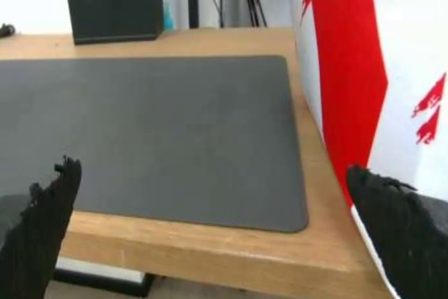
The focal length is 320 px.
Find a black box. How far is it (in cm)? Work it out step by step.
Position in the image: (116, 10)
Edges: (70, 15), (162, 8)
Apparent span = sqrt((162 - 70)**2 + (15 - 8)**2) = 92 px
Real span ~ 21.5 cm
Distance = focal length * real span / apparent span = 320 * 21.5 / 92 = 74.8 cm
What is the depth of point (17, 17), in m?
0.953
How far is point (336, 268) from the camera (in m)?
0.204
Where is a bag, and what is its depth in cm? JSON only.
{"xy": [412, 68], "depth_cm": 14.9}
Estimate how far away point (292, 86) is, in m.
0.444
